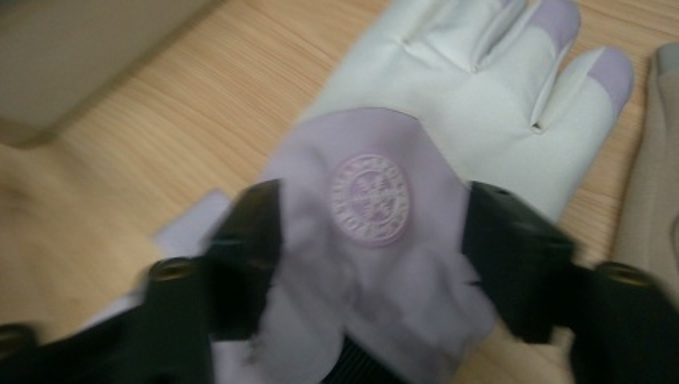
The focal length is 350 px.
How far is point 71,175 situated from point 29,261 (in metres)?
0.057

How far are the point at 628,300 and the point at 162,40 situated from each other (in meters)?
0.308

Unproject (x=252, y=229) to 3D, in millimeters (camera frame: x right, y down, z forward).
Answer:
(-18, 8, 73)

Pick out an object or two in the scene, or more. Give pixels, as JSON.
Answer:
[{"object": "top glove", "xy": [449, 120]}]

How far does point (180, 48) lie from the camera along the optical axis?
0.875 ft

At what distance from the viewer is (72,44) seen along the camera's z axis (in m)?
0.219

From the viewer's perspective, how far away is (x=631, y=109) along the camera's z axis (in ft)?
0.622

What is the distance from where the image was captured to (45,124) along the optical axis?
23.6cm

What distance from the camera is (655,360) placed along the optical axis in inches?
1.90

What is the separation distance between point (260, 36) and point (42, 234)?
0.193 meters

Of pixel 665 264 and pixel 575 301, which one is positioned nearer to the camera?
pixel 575 301

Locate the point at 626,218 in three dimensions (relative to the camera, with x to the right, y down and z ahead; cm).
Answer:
(13.7, 1.3, 16.4)

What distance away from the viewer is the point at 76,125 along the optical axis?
0.803 feet

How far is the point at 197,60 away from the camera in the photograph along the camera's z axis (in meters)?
0.258

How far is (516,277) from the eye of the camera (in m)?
0.073

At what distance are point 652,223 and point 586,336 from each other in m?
0.145

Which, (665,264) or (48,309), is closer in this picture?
(665,264)

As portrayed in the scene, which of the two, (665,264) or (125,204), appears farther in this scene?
(125,204)
